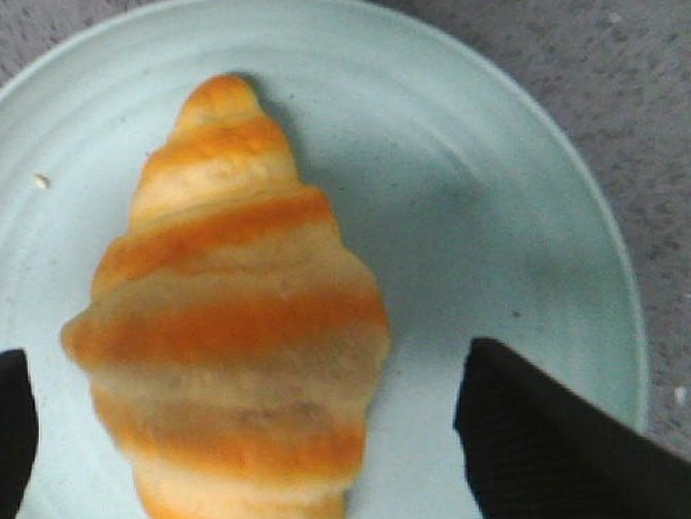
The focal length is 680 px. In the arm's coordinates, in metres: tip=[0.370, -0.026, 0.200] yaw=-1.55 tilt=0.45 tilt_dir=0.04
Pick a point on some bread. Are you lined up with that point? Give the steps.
Bread: at (229, 336)
Spot straight below the gripper: (259, 362)
Offset right in the image ≈ -0.007 m
Offset up in the image ≈ 0.006 m
Image right, in the arm's axes = (cos(yaw), sin(yaw)) = (cos(-1.55), sin(-1.55)) = (0.021, -1.000)
Image up, in the arm's axes = (-sin(yaw), cos(yaw)) = (1.000, 0.021)
Move = offset right × image right + offset up × image up = -0.007 × (0.021, -1.000) + 0.006 × (1.000, 0.021) = (0.006, 0.007) m
Goal = tip + move = (0.370, -0.026) + (0.006, 0.007) = (0.376, -0.019) m
Length of the move = √(0.006² + 0.007²) = 0.009 m
Lined up (within 0.02 m)? 0.009 < 0.02, so yes
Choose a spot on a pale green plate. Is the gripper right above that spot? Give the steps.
Pale green plate: at (472, 154)
Spot straight below the gripper: (259, 362)
Offset right in the image ≈ 0.066 m
Offset up in the image ≈ 0.055 m
Image right, in the arm's axes = (cos(yaw), sin(yaw)) = (cos(-1.55), sin(-1.55)) = (0.021, -1.000)
Image up, in the arm's axes = (-sin(yaw), cos(yaw)) = (1.000, 0.021)
Move = offset right × image right + offset up × image up = 0.066 × (0.021, -1.000) + 0.055 × (1.000, 0.021) = (0.056, -0.065) m
Goal = tip + move = (0.370, -0.026) + (0.056, -0.065) = (0.426, -0.091) m
Length of the move = √(0.056² + (-0.065)²) = 0.086 m
Lined up (within 0.02 m)? 0.086 ≥ 0.02, so no
